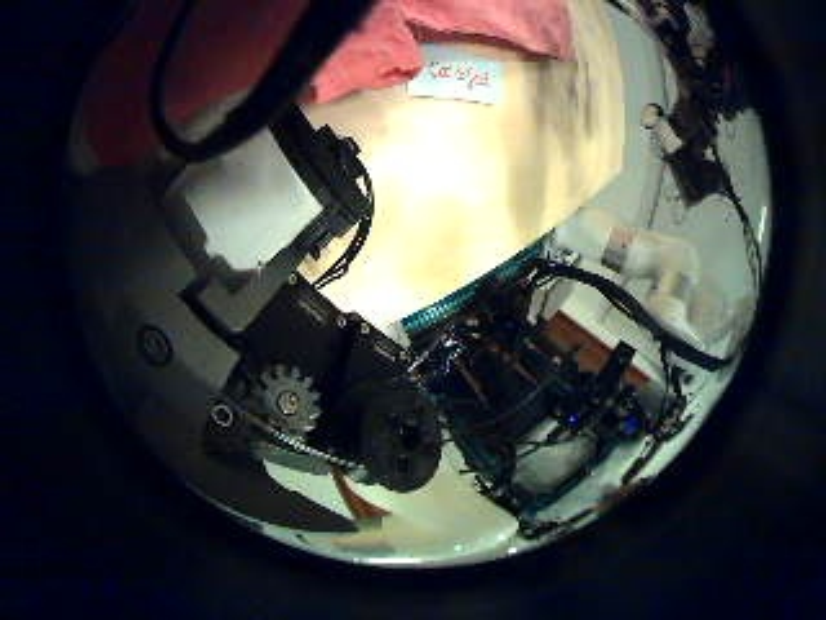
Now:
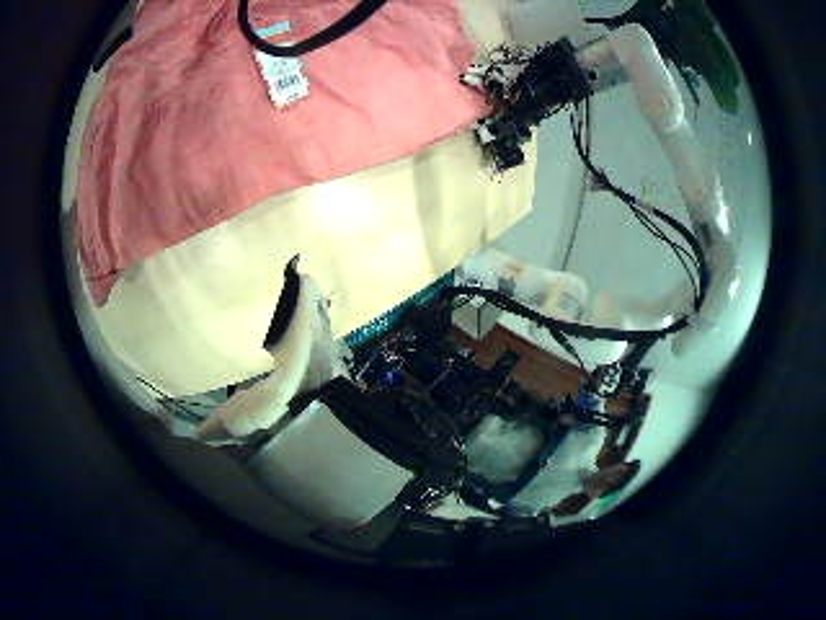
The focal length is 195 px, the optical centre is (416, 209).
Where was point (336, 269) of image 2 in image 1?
[398, 201]
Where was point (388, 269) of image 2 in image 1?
[480, 214]
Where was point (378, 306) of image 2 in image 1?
[458, 274]
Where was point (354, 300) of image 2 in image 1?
[424, 262]
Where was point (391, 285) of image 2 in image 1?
[480, 241]
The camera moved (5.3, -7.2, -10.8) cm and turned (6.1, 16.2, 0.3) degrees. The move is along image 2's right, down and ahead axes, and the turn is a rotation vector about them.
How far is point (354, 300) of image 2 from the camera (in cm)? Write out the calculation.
Same point in image 1: (424, 262)
Lens distortion: too large to triangulate
Estimated depth ≈ 27.3 cm
